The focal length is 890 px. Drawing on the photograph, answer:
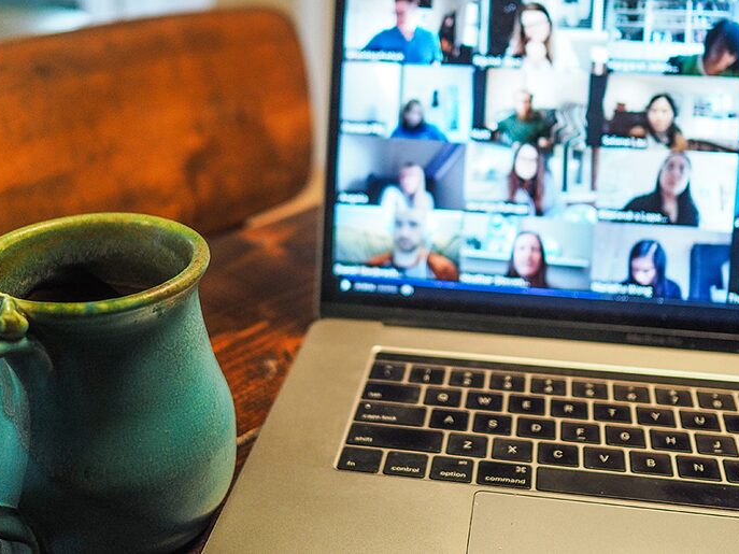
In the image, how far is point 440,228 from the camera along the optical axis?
59cm

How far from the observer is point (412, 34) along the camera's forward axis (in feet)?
1.90

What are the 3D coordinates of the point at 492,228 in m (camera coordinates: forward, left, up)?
(0.59, -0.08, 0.03)

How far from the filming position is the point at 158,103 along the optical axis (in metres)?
1.04

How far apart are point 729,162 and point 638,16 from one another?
11 cm

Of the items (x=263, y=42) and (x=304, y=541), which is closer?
(x=304, y=541)

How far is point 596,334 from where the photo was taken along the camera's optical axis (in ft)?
1.92

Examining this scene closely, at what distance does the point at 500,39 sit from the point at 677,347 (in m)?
0.23

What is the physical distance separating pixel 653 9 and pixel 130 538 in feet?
1.43

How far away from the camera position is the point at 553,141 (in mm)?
578

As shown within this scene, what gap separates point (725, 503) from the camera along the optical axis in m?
0.44

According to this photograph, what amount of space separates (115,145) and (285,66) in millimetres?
272

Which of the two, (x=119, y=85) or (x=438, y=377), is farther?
(x=119, y=85)

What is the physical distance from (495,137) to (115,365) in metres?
0.31

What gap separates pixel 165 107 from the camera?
41.0 inches

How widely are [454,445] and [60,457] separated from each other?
0.21m

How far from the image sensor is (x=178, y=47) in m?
1.06

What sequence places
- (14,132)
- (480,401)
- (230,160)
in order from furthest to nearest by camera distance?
(230,160) > (14,132) > (480,401)

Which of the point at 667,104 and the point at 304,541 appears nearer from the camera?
the point at 304,541

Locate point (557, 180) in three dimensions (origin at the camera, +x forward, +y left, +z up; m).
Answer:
(0.58, -0.12, 0.06)

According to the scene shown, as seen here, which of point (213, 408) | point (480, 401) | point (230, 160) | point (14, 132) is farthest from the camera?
point (230, 160)

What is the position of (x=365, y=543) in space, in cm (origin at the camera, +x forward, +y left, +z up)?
(42, 0, -13)

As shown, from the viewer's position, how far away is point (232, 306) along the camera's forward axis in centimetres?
69
